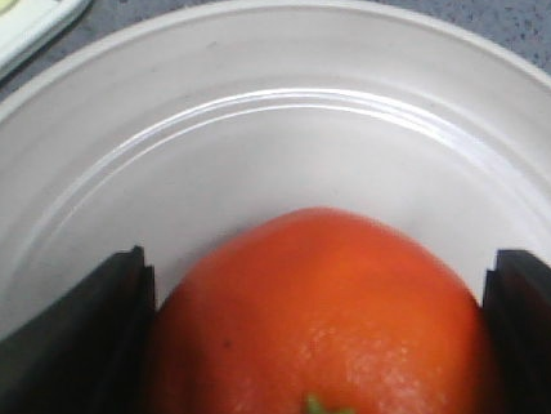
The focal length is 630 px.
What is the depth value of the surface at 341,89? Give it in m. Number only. 0.165
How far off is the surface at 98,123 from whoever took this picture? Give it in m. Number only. 0.152
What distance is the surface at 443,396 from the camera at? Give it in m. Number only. 0.088
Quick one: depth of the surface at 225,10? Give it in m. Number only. 0.155
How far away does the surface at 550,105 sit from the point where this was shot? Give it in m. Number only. 0.159
